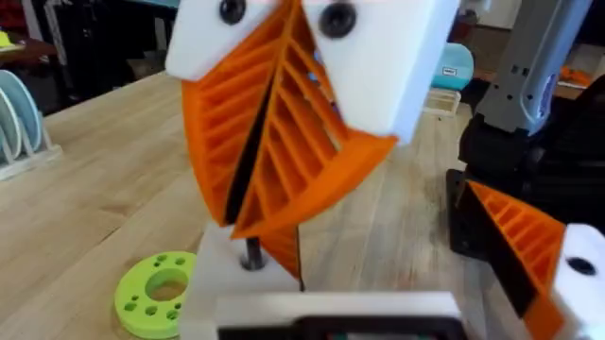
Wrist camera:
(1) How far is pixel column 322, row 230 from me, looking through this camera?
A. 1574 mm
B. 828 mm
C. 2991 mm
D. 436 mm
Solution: D
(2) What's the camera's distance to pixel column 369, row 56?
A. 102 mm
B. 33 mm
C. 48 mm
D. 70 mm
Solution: A
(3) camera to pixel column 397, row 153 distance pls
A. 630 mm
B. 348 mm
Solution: A
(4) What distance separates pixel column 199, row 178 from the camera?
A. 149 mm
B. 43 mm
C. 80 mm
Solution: A
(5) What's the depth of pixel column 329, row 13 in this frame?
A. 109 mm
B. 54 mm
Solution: A
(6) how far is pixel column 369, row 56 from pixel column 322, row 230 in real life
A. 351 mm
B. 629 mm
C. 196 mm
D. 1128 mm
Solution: A
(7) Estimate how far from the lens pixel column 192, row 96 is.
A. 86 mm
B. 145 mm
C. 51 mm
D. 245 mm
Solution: B
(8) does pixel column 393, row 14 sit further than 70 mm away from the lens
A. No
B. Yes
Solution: B
